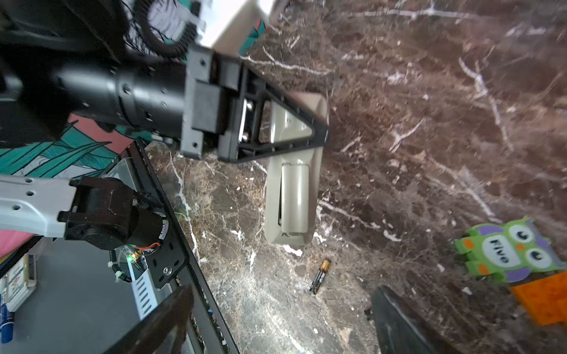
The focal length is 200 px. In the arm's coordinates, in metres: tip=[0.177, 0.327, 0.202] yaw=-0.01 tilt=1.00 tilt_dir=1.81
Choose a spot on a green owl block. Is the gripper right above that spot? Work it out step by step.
Green owl block: pixel (508, 251)
Spot straight below the gripper: (334, 295)
Error right in the image ≈ 0.183 m
Error up in the image ≈ 0.036 m
Image right, in the arm's axes = (cos(yaw), sin(yaw)) = (cos(-0.01), sin(-0.01)) = (1.000, -0.010)
Image up, in the arm's axes = (-sin(yaw), cos(yaw)) = (0.010, 1.000)
Move = error right · image right + error up · image up = 0.183 · (1.000, -0.010) + 0.036 · (0.010, 1.000) = (0.183, 0.034) m
Target = tip + move = (0.177, 0.327) + (0.183, 0.034) = (0.360, 0.361) m
Length of the move = √(0.183² + 0.034²) = 0.186 m
Lined up (within 0.02 m)? 0.186 ≥ 0.02, so no
